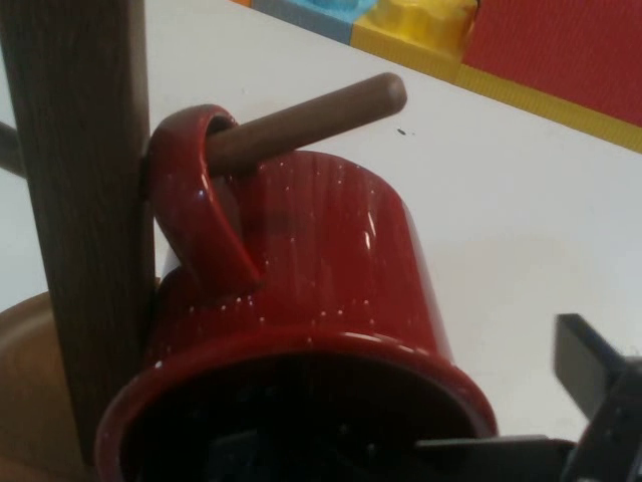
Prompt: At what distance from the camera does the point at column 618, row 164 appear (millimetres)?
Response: Roughly 458 millimetres from the viewpoint.

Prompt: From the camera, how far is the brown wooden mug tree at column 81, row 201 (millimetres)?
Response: 134 millimetres, roughly.

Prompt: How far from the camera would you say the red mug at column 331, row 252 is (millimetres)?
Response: About 156 millimetres from the camera.

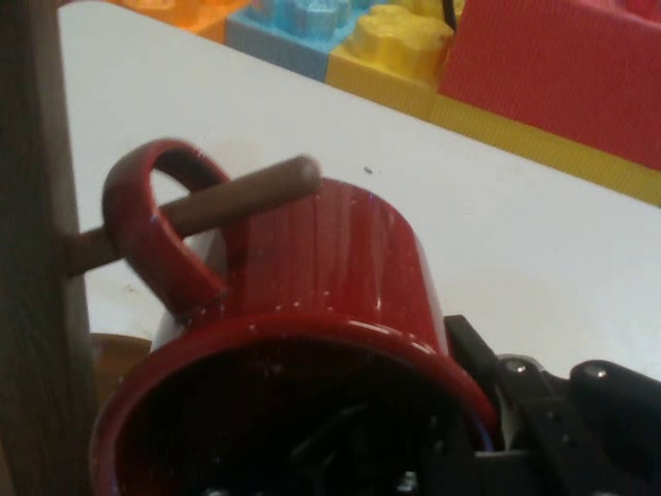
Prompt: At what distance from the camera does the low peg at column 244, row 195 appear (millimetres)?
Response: Roughly 142 millimetres from the viewpoint.

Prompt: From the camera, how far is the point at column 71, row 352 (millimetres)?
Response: 164 millimetres, roughly.

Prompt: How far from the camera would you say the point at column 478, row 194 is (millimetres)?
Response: About 455 millimetres from the camera.

